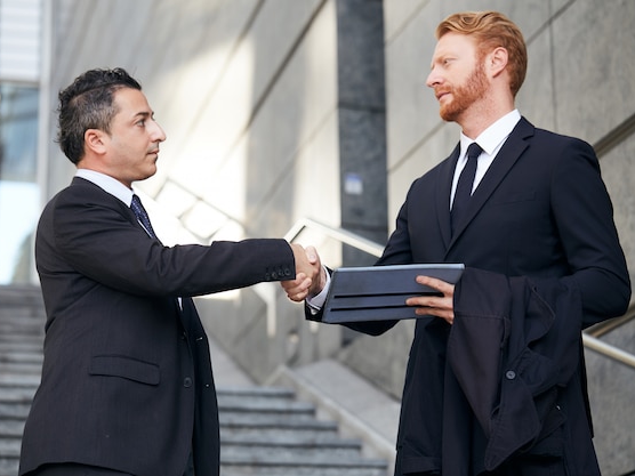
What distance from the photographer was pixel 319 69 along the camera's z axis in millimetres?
9712

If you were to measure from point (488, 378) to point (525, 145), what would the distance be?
71 centimetres

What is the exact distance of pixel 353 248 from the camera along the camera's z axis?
8980 millimetres

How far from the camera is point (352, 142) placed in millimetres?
9230

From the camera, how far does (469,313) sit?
2965 mm

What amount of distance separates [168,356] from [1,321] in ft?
27.9

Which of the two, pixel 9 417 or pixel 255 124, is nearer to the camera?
pixel 9 417

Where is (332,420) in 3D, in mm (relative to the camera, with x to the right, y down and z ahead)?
(95, 1124, 7650)

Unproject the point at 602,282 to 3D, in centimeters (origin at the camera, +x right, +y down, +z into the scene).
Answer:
(69, 11, 300)

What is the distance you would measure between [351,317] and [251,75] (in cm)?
861

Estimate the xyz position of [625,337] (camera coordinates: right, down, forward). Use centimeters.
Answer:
(127, 41, 513)

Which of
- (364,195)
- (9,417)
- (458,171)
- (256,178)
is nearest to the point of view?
(458,171)

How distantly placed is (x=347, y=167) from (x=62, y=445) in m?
6.26

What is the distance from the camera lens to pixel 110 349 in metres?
3.17

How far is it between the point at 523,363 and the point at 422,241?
0.61 metres

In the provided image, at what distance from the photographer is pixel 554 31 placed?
19.6 feet

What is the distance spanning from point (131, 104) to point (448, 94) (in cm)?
89

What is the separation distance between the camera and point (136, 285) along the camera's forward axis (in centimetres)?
321

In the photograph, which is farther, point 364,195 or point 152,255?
point 364,195

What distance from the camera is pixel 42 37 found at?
28.3 metres

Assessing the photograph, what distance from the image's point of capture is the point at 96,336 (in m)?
3.18

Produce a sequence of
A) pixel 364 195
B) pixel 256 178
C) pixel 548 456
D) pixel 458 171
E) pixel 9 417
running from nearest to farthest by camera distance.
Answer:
pixel 548 456 → pixel 458 171 → pixel 9 417 → pixel 364 195 → pixel 256 178

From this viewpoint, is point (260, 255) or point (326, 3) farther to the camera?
point (326, 3)
